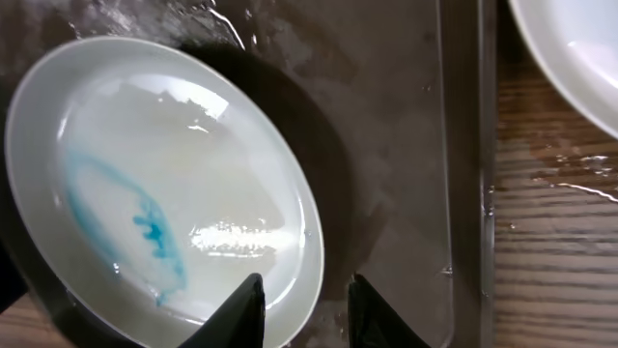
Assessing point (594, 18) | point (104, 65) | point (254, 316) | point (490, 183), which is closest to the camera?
point (254, 316)

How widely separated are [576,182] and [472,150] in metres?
0.041

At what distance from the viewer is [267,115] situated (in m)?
0.147

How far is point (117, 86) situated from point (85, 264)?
0.126 m

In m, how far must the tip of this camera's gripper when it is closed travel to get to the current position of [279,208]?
0.068

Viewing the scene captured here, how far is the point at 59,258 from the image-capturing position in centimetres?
20.2

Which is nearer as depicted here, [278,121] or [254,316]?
[254,316]

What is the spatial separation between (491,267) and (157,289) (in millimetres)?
196

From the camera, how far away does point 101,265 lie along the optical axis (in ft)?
0.684

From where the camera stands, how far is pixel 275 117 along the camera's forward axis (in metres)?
0.146

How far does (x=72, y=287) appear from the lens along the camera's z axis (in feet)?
0.673

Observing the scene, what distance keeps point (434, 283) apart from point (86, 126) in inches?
8.00

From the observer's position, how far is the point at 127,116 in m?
0.164

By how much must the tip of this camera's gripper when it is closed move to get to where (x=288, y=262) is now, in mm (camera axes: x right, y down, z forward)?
(-10, 14, 75)

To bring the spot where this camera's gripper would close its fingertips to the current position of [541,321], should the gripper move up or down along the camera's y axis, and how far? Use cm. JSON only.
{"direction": "down", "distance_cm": 3.5}

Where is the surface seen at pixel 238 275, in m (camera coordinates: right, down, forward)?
(-0.040, 0.060, 0.182)

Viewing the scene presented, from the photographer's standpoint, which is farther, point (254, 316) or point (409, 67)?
point (409, 67)

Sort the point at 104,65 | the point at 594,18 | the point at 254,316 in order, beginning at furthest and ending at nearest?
1. the point at 104,65
2. the point at 594,18
3. the point at 254,316

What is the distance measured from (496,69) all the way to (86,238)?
24.7 centimetres

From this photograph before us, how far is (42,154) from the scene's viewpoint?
0.600ft

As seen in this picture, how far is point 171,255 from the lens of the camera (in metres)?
0.191

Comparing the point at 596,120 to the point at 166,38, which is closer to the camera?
the point at 596,120

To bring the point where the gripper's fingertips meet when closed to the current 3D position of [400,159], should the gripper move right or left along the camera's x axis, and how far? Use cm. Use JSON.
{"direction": "right", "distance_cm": 4.1}

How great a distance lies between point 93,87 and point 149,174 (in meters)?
0.053

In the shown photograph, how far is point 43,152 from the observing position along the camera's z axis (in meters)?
0.183

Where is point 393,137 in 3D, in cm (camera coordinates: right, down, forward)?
(3.8, -1.5, 13.5)

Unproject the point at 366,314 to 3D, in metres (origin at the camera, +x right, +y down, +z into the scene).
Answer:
(0.014, 0.032, 0.071)
